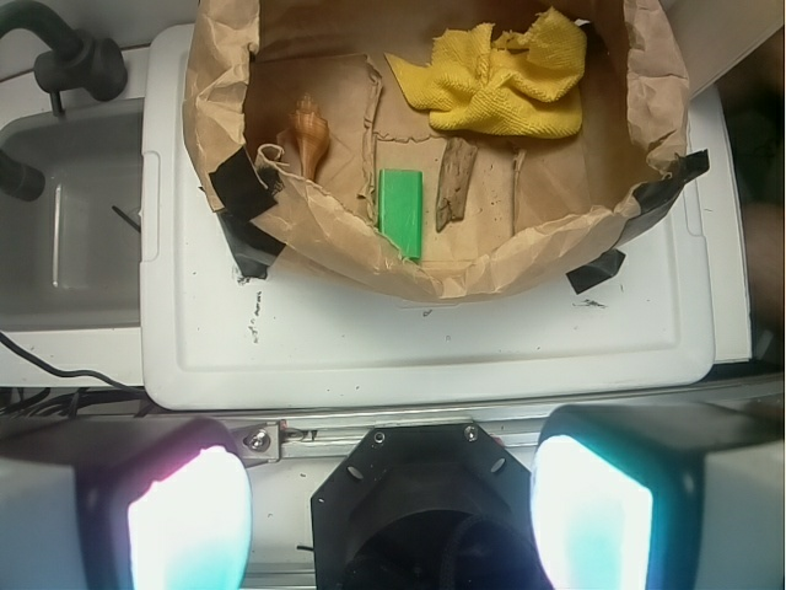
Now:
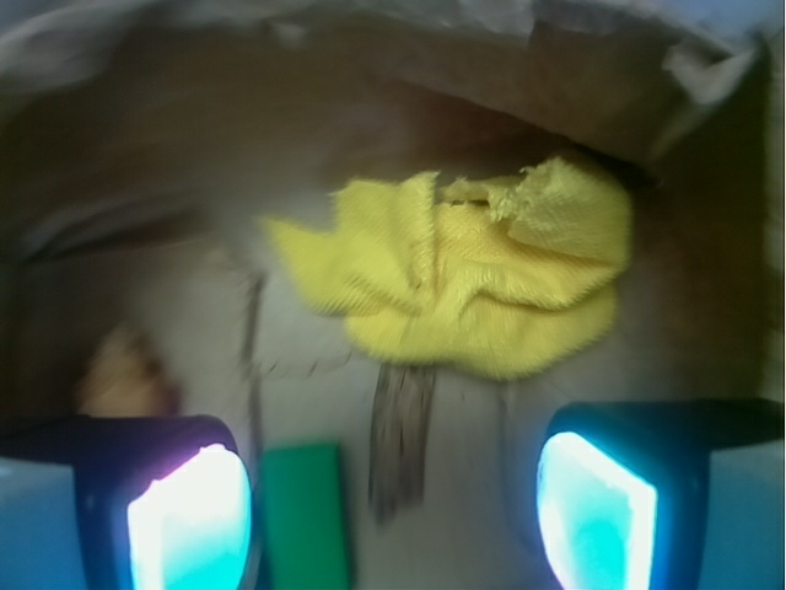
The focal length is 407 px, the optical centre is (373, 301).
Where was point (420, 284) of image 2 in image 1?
[481, 74]
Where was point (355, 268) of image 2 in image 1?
[444, 74]
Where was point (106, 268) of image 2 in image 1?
[293, 72]
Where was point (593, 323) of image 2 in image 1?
[568, 120]
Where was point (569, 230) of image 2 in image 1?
[555, 47]
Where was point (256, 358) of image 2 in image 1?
[376, 129]
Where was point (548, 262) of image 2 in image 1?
[545, 76]
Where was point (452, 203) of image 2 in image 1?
[498, 49]
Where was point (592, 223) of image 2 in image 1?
[565, 42]
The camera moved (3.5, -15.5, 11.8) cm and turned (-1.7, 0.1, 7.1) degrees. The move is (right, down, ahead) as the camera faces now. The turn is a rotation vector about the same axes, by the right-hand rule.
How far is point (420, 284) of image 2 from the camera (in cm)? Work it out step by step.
Match in image 1: (481, 74)
Lens distortion: small
Corrected for the turn = (481, 74) rotated by (1.7, -0.1, -7.1) degrees = (452, 46)
Disparity in y = 46 - 284 = -238 px
Pixels from centre = 46 - 301 = -255 px
Depth = (focal length * move down - pixels from centre * move ahead) / disparity = (407 * (-15.5) - (-255) * 11.8) / (-238) = (-6308.5 - (-3009)) / (-238) = -3299.5 / (-238) = 13.9 cm
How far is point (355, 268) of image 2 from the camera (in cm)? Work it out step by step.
Match in image 1: (444, 74)
Lens distortion: small
Corrected for the turn = (444, 74) rotated by (1.7, -0.1, -7.1) degrees = (415, 51)
Disparity in y = 51 - 268 = -217 px
Pixels from centre = 51 - 301 = -250 px
Depth = (focal length * move down - pixels from centre * move ahead) / disparity = (407 * (-15.5) - (-250) * 11.8) / (-217) = (-6308.5 - (-2950)) / (-217) = -3358.5 / (-217) = 15.5 cm
